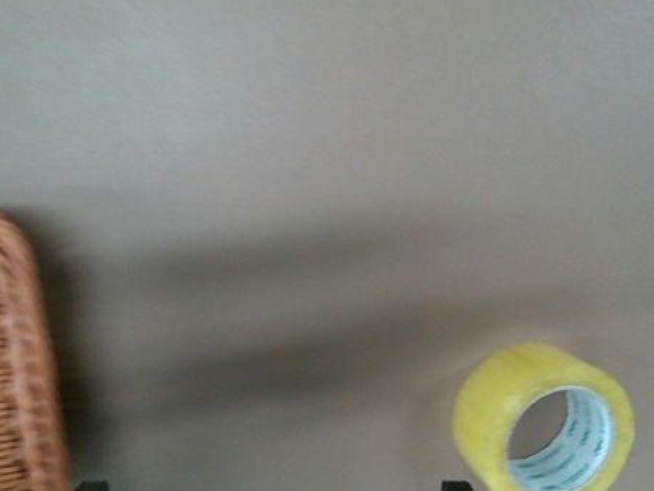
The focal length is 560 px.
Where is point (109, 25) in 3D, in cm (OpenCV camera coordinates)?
(-12.2, -12.2, 31.5)

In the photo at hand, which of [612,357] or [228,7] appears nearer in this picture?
[228,7]

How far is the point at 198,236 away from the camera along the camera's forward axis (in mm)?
339

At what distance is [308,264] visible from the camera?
0.357 m

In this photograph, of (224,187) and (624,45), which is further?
(624,45)

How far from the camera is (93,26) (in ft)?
1.028

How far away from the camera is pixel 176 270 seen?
339 mm

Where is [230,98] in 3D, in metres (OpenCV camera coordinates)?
(-0.057, -0.086, 0.334)

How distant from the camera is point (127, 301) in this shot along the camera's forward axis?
0.334 meters

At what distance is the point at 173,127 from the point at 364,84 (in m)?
0.118

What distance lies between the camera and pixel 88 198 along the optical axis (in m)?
0.323

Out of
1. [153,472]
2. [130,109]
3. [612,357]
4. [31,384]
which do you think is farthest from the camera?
[612,357]

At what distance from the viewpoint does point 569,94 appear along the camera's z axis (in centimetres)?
38.0

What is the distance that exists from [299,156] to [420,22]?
11.1cm

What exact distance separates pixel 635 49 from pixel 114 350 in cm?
39.2

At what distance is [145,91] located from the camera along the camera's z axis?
32.3cm

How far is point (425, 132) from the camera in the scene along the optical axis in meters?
0.362

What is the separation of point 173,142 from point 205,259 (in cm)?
7.2

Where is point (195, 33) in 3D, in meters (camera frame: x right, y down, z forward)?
(-0.076, -0.121, 0.326)

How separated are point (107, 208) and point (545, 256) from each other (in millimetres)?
289

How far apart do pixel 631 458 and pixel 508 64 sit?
313mm

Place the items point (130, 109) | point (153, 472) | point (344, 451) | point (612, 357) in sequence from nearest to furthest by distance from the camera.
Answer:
point (130, 109)
point (153, 472)
point (344, 451)
point (612, 357)

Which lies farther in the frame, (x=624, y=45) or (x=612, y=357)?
(x=612, y=357)
